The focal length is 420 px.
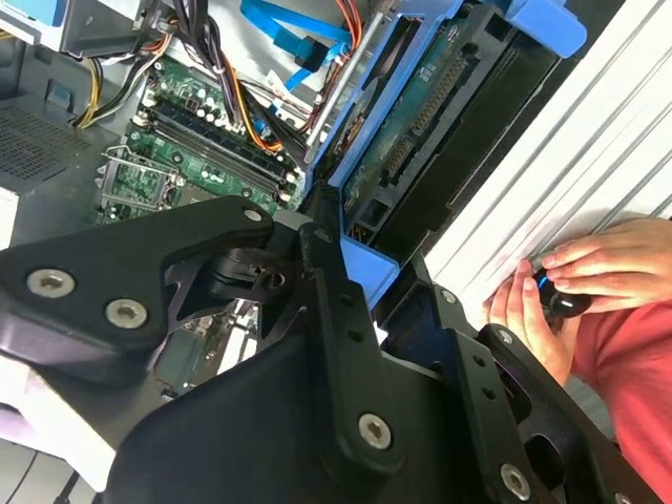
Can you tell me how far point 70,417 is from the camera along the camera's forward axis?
0.06 meters

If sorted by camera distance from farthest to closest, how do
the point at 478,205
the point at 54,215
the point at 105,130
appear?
the point at 478,205 > the point at 105,130 > the point at 54,215

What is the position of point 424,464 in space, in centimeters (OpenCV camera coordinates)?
(1.5, 3.6, 6.9)

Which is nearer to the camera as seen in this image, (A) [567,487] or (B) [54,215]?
(A) [567,487]

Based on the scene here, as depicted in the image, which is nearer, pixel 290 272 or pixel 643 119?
pixel 290 272

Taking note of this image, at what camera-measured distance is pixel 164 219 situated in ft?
0.30

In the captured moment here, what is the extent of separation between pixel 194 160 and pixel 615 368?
0.66 metres

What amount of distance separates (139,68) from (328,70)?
0.17 m

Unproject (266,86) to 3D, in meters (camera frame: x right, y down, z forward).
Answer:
(-0.055, -0.134, 0.339)

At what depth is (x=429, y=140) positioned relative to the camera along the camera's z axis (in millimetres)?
120

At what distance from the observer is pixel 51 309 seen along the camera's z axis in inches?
2.37

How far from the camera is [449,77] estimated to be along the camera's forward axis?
0.11 meters

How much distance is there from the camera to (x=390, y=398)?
7.0cm

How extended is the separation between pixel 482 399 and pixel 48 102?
0.47m

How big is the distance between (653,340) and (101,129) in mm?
749

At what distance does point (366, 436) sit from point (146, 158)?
1.327 feet

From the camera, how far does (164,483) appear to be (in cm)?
5.1

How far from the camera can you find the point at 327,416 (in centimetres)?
6.4

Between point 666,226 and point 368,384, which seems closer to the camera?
point 368,384

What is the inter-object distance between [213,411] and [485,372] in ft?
0.19

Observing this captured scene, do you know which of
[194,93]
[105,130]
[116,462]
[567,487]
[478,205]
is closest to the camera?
[116,462]

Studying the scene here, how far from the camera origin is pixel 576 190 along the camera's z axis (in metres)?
0.44

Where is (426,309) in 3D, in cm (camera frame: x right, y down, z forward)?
(2.7, 1.7, 12.1)
